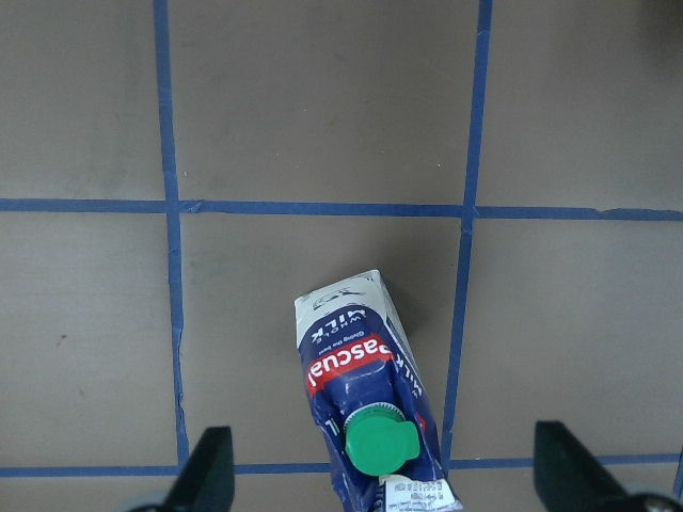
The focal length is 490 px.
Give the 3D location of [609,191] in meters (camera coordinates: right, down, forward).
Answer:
(0.218, -0.051, 0.410)

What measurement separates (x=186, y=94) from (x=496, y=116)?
0.239 meters

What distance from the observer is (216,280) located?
1.330 ft

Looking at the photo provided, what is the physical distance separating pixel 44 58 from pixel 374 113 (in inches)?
9.62

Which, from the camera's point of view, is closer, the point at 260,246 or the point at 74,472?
the point at 260,246

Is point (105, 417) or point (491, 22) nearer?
point (491, 22)

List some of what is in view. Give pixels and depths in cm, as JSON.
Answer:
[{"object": "green cap", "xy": [376, 443], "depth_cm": 23.5}]

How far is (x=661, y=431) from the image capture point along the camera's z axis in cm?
47.2

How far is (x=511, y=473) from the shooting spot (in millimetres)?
471

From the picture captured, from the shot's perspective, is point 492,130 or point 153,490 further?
point 153,490

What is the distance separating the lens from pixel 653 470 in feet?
1.581

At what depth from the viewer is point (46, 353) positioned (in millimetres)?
411

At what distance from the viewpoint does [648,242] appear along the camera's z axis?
1.390 feet

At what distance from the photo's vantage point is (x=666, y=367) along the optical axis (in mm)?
455

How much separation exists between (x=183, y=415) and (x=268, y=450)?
0.083 meters

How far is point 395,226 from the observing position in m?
0.405

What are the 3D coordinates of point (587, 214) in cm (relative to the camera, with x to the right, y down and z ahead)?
(20.1, -3.2, 41.3)

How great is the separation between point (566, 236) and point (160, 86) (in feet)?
1.134
